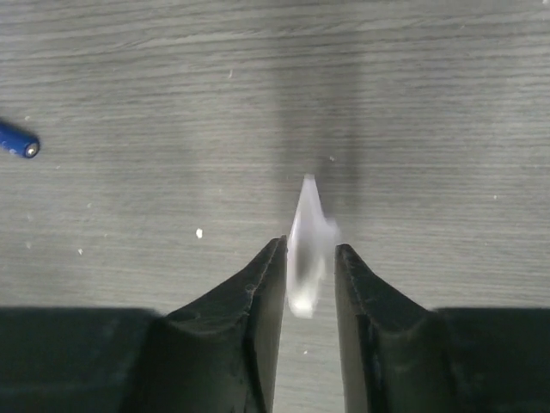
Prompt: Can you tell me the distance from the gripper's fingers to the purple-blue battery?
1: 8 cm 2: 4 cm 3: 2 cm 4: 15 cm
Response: 4: 15 cm

